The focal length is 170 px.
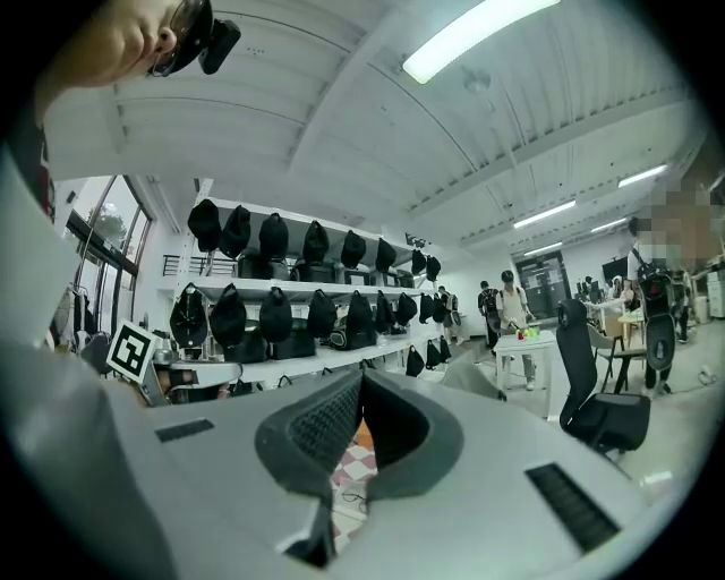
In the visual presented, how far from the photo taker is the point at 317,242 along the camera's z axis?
907mm

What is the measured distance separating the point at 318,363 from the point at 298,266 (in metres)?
0.615

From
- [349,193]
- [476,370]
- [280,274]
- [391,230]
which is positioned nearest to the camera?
[280,274]

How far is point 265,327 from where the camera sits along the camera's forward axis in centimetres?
67.3

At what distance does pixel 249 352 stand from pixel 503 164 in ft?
9.677

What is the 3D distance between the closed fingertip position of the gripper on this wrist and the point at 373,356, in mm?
1001

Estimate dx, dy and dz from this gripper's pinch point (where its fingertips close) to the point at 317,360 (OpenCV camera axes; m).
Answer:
(-0.228, 0.334, 0.734)

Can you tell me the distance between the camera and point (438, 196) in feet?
7.068

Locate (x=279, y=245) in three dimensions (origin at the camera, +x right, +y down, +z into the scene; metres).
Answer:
(-0.414, -0.208, 0.788)

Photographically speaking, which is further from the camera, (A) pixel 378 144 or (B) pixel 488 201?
(B) pixel 488 201

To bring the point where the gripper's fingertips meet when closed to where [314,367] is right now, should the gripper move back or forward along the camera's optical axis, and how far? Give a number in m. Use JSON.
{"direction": "forward", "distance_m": 0.699}

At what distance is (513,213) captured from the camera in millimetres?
2516

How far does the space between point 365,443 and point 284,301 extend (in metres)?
0.780

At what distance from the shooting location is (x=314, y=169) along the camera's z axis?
1.660 meters

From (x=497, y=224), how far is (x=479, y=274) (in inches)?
60.16

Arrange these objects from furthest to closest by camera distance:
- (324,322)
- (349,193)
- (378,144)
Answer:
(349,193) > (378,144) > (324,322)

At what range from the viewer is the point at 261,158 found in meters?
1.365

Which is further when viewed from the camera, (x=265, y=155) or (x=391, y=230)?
(x=391, y=230)

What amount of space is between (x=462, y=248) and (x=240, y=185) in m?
4.362

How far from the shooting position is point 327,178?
1.824 metres

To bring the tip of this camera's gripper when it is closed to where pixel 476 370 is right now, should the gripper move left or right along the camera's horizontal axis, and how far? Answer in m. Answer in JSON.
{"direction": "right", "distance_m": 0.875}

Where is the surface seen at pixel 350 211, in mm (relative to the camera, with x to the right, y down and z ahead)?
(-185, -1167, 2493)

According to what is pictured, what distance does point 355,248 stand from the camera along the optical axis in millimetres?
1038

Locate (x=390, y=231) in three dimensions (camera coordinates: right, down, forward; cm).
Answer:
(43.9, -88.4, 262.6)

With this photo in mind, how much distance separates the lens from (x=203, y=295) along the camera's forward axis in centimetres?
66.6

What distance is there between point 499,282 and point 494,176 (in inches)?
125.12

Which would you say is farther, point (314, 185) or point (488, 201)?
point (488, 201)
